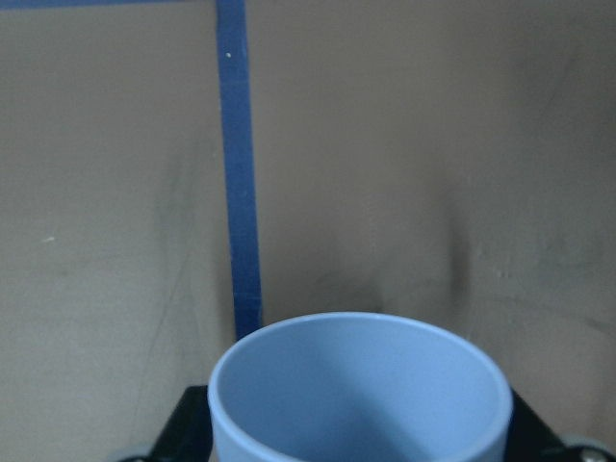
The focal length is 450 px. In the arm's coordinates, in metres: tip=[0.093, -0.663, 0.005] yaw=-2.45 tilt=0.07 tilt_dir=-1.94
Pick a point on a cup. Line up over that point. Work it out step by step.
Cup: at (328, 387)
Spot straight below the gripper: (343, 393)
Gap right in the picture ≈ -0.006 m
Gap up in the picture ≈ 0.009 m
Picture right, in the arm's axes = (cos(yaw), sin(yaw)) = (cos(-2.45), sin(-2.45)) = (-0.770, -0.638)
Picture up, in the arm's axes = (-sin(yaw), cos(yaw)) = (0.638, -0.770)
Move = gap right × picture right + gap up × picture up = -0.006 × (-0.770, -0.638) + 0.009 × (0.638, -0.770) = (0.010, -0.003) m
New position = tip + move = (0.093, -0.663) + (0.010, -0.003) = (0.103, -0.666) m
Length of the move = √(0.010² + (-0.003)²) = 0.010 m
Lined up before moving (within 0.02 m)? 0.010 < 0.02, so yes
